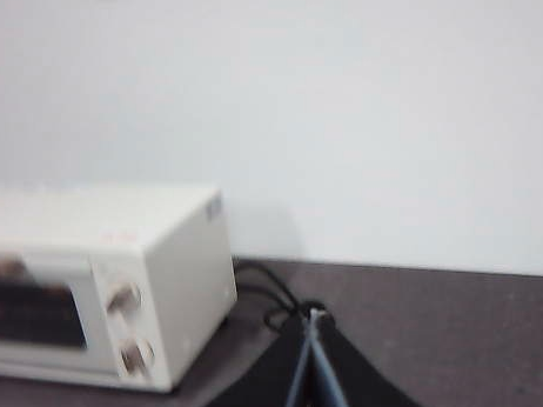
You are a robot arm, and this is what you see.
The depth of the spot at pixel 375,261 is 88 cm.
The depth of the spot at pixel 463,117 is 75 cm.
The depth of the spot at pixel 59,247 is 56 cm.
